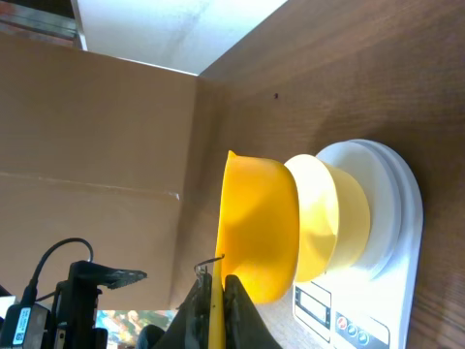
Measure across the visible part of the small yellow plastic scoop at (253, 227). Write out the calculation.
Real size ≈ 3.0 cm
Endpoints: (219, 224), (297, 233)
Apparent size = √((297 - 219)² + (233 - 224)²) = 79 px
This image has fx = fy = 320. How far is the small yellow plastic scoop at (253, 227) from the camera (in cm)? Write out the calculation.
Depth = focal length · real size / apparent size = 320 · 3.0 / 79 = 12.2 cm
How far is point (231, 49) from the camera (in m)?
0.790
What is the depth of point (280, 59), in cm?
54.3
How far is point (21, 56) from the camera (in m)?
0.928
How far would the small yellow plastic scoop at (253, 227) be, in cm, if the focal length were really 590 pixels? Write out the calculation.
Depth = focal length · real size / apparent size = 590 · 3.0 / 79 = 22.4 cm
